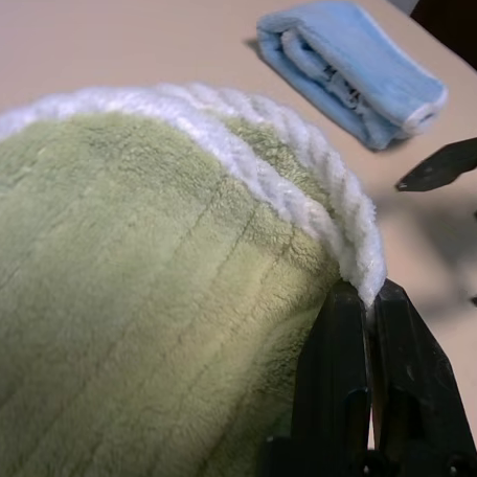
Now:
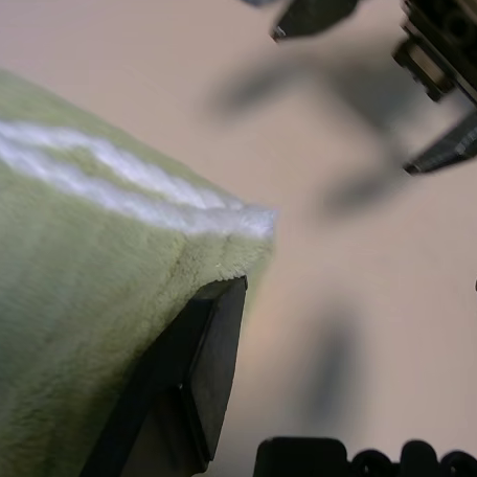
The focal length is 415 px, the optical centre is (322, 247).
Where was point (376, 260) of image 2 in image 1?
hidden
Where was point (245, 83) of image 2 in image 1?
hidden
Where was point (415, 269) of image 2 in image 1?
[460, 380]
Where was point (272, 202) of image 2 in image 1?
hidden
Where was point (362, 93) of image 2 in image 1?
[443, 236]
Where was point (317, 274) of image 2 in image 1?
hidden
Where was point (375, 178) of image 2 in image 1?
[441, 301]
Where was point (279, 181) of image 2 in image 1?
hidden
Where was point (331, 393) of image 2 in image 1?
hidden
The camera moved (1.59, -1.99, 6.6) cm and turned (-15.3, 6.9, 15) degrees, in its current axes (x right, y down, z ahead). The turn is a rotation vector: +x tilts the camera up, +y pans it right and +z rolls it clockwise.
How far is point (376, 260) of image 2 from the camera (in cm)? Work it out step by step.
Same point in image 1: hidden, so can't triangulate
Estimated depth ≈ 19.6 cm
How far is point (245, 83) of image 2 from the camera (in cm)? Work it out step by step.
Same point in image 1: hidden, so can't triangulate
Estimated depth ≈ 22.6 cm
